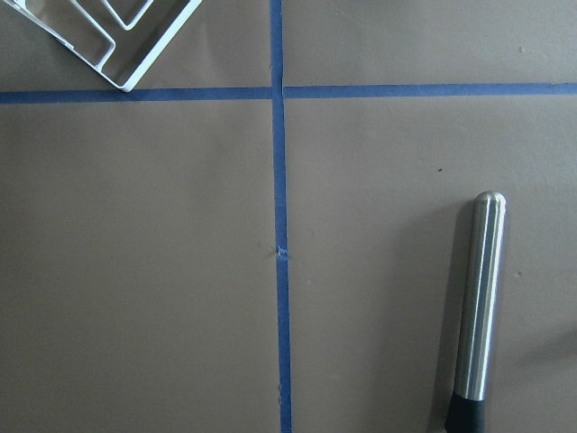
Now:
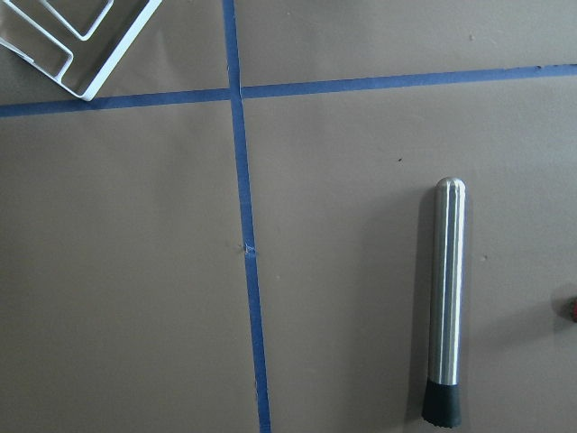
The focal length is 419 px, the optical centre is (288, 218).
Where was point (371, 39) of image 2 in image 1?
[419, 45]
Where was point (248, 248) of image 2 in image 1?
[280, 250]
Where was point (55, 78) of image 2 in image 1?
[95, 66]
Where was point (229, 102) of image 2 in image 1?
[270, 101]
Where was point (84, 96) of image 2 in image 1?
[123, 86]
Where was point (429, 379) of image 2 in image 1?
[455, 393]
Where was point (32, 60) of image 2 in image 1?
[72, 47]
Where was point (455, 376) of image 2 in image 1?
[482, 392]
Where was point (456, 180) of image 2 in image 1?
[497, 195]
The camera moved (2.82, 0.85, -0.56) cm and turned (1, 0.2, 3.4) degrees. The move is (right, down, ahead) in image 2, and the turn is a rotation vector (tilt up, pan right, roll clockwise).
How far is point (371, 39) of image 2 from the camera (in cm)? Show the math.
Match in image 1: (419, 45)
Lens distortion: small
Corrected for the turn = (419, 45) rotated by (-1, -0.2, -3.4) degrees = (406, 46)
Parallax in x = 406 - 371 = 35 px
Pixels from centre = 406 - 288 = 118 px
Depth = (focal length * move right - pixels from centre * move ahead) / parallax = (419 * 2.82 - 118 * (-0.56)) / 35 = (1181.58 - (-66.08)) / 35 = 1247.66 / 35 = 35.6 cm
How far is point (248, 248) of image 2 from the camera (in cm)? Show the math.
Match in image 1: (280, 250)
Lens distortion: small
Corrected for the turn = (280, 250) rotated by (-1, -0.2, -3.4) degrees = (281, 258)
Parallax in x = 281 - 248 = 33 px
Pixels from centre = 281 - 288 = -7 px
Depth = (focal length * move right - pixels from centre * move ahead) / parallax = (419 * 2.82 - (-7) * (-0.56)) / 33 = (1181.58 - 3.92) / 33 = 1177.66 / 33 = 35.7 cm
